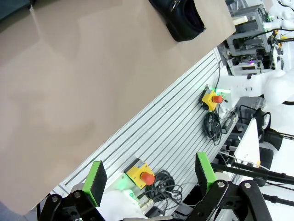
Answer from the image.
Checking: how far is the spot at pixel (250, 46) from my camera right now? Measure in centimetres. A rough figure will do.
The depth is 217 centimetres.
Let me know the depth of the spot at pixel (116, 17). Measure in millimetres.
371 millimetres or so.
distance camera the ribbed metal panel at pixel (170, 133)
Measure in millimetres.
Its depth is about 702 millimetres.
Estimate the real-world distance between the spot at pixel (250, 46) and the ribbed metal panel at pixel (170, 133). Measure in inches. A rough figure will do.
About 95 inches.
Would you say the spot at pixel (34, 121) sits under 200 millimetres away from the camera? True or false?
False.
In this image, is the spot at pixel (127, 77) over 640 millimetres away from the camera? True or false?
False.
